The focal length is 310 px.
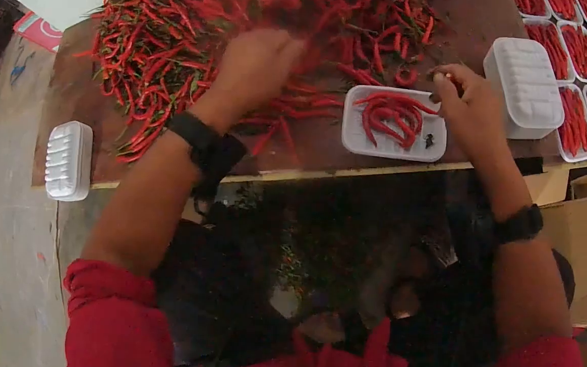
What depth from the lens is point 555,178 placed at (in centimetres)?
42.1

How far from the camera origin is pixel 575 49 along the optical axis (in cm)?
35.5

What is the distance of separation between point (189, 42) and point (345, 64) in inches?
9.63

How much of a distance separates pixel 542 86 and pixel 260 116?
15.09 inches

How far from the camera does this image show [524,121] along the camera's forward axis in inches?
11.93

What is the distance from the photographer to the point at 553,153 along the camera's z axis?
363mm

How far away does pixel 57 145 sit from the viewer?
0.426 metres

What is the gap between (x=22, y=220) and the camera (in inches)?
33.97

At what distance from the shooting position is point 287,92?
402 millimetres

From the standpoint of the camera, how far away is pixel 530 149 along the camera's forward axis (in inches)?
14.06

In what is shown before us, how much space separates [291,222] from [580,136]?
0.610m

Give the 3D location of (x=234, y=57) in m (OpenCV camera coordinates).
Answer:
(-0.062, -0.131, 0.305)

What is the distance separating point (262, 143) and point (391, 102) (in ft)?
0.585

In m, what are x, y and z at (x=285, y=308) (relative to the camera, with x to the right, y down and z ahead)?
(-0.020, 0.284, 0.672)

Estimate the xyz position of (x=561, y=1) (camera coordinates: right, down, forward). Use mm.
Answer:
(538, -360, 369)

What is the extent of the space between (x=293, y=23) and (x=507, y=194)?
33.1cm

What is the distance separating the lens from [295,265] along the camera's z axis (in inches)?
26.58
